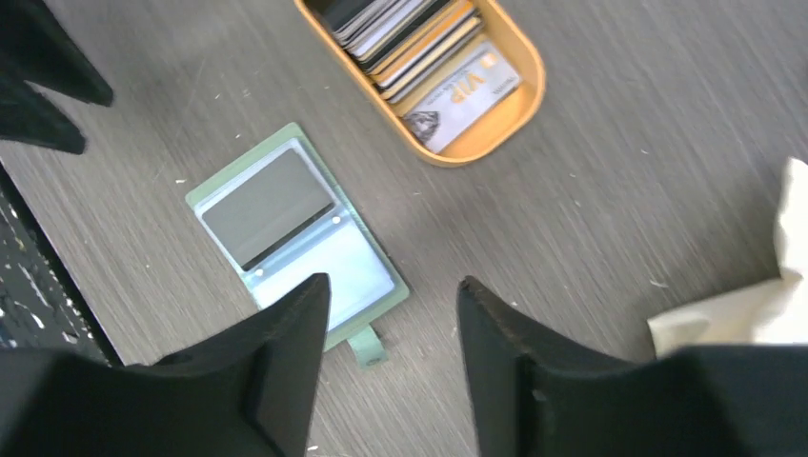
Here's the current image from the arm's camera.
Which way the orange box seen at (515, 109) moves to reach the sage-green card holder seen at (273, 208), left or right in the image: left.
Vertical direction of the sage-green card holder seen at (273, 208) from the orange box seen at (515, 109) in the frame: down
